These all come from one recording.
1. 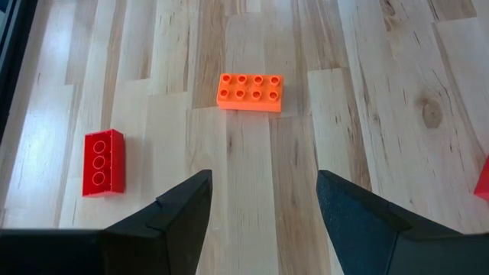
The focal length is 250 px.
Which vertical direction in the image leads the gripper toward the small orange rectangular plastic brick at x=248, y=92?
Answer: up
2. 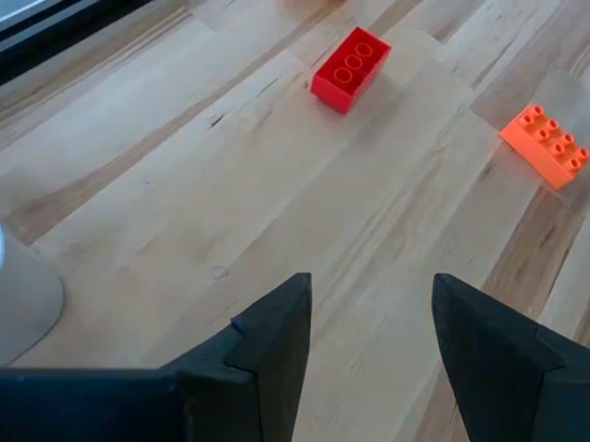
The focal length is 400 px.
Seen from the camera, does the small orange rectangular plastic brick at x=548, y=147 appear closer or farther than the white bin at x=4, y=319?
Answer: farther
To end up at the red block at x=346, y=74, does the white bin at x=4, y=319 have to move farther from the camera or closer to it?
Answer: farther
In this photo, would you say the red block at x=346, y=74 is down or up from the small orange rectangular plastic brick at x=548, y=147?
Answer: up
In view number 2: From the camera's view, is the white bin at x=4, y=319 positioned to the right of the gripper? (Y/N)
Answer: N
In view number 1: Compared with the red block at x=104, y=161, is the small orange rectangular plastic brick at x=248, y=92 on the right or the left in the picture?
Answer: right
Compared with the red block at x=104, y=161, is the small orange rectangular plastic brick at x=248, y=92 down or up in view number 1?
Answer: up
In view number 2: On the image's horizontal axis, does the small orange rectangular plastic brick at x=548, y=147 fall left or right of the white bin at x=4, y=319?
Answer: right
